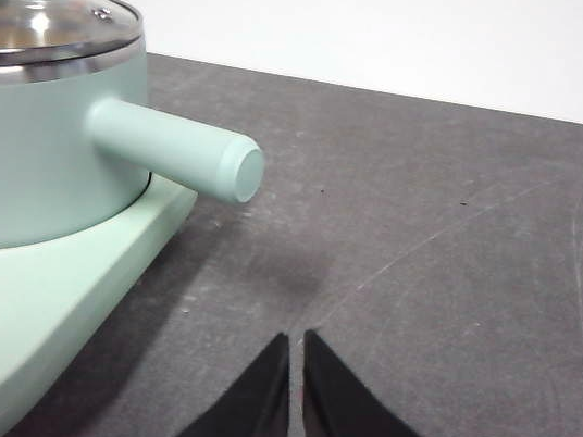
1. By how much does the camera's distance to the surface at (103, 224) exceed its distance to the surface at (280, 385)? No need to be exact.
169mm
2. The surface at (164, 267) is less than 200mm from camera, true? (yes/no)
No
3. Is the gap between the camera and the surface at (225, 369) smaller than 500mm? (yes/no)
Yes
4. how far is it the surface at (280, 385) to the surface at (305, 73)
No need to be exact.
668mm
5. How far into the scene is the surface at (305, 73), counting from the camera? No need to be exact.
717mm
6. Is the surface at (95, 47) nearer the camera than the surface at (267, 165), or is it the reverse?
The surface at (95, 47)
7. How far is the surface at (164, 267) to the surface at (95, 47)? No need to be exact.
149mm
